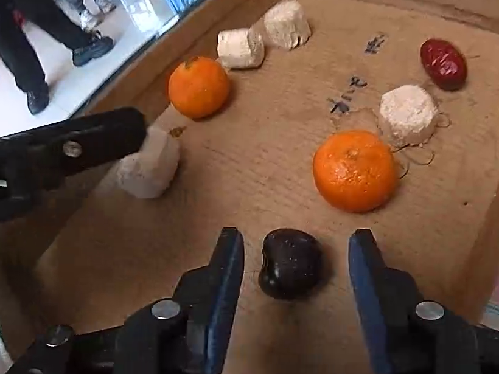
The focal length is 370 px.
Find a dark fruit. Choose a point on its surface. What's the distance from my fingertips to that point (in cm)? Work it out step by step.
Where the fingertips would meet: at (296, 244), depth ~ 12.9 cm
Dark fruit: at (290, 274), depth ~ 12.6 cm
Ahead = object depth - fingertip depth = 12.6 - 12.9 = -0.3 cm
Right of the fingertips ~ -0.2 cm
Down from the fingertips ~ 1.0 cm
Distance = sqrt(ahead**2 + right**2 + down**2) = sqrt((-0.3)**2 + (-0.2)**2 + 1.0**2) = 1.1 cm
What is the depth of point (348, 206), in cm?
14.5
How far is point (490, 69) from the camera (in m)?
0.187
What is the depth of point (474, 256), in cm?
12.7
